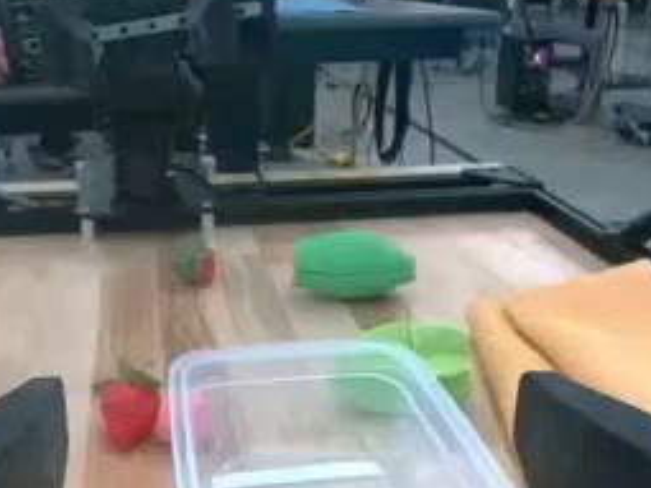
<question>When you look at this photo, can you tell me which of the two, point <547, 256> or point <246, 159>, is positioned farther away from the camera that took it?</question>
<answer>Point <246, 159>.</answer>
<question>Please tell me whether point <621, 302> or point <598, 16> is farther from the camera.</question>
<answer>Point <598, 16>.</answer>
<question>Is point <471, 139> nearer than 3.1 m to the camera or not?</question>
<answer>No.</answer>
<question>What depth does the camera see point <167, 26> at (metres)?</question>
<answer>Approx. 0.555 m.</answer>
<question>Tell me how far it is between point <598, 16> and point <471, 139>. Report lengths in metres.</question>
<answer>Approx. 1.126 m.</answer>
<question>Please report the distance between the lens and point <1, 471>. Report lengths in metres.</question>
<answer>Approx. 0.078 m.</answer>
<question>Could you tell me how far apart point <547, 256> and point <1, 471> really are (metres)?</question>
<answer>Approx. 0.664 m.</answer>
